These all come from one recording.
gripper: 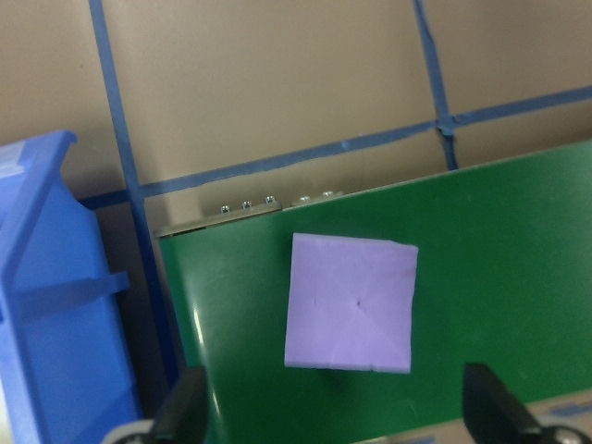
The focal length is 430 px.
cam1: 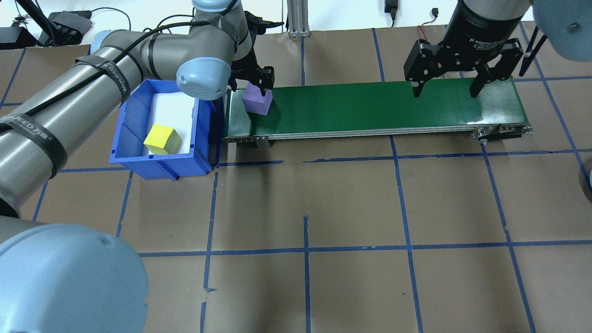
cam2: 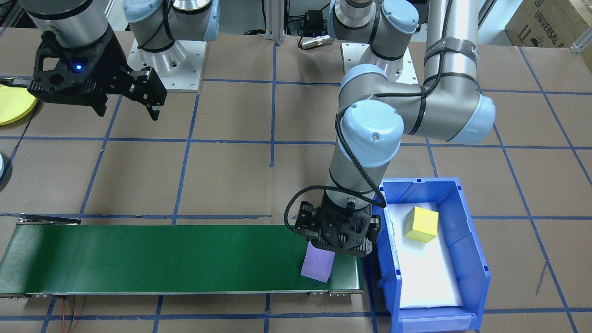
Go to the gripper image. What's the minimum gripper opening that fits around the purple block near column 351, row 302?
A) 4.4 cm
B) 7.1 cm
B
